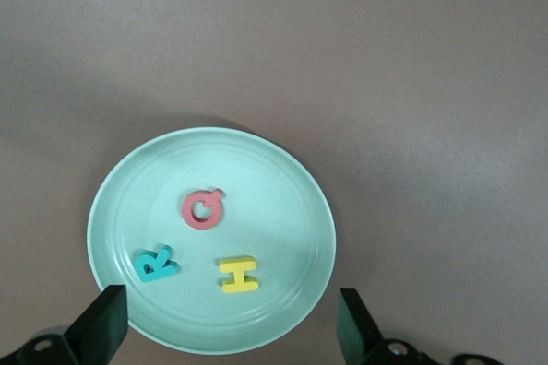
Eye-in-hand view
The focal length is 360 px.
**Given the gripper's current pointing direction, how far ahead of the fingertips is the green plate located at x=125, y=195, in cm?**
13.0 centimeters.

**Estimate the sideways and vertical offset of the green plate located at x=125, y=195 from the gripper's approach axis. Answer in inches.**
You'd move 3.8 inches left and 1.2 inches up.

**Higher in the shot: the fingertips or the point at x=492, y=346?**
In the shot, the fingertips appear higher than the point at x=492, y=346.

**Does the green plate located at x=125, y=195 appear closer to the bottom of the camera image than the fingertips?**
No.

